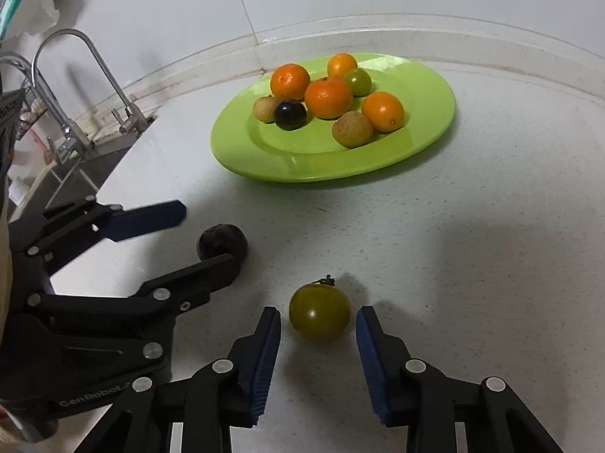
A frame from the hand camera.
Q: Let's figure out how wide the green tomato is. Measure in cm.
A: 2.7 cm
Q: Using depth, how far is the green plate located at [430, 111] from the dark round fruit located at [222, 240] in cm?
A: 17.4 cm
